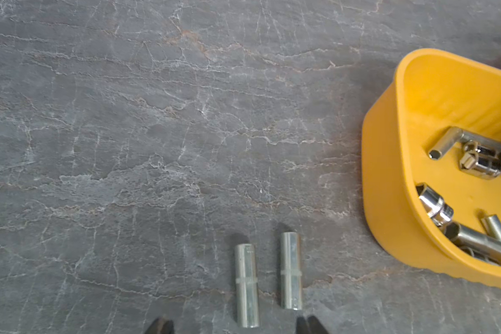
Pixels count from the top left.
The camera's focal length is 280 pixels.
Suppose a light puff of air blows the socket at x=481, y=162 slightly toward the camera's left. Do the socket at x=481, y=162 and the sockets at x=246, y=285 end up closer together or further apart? closer together
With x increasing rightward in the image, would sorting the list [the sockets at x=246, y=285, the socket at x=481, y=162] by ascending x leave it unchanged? yes
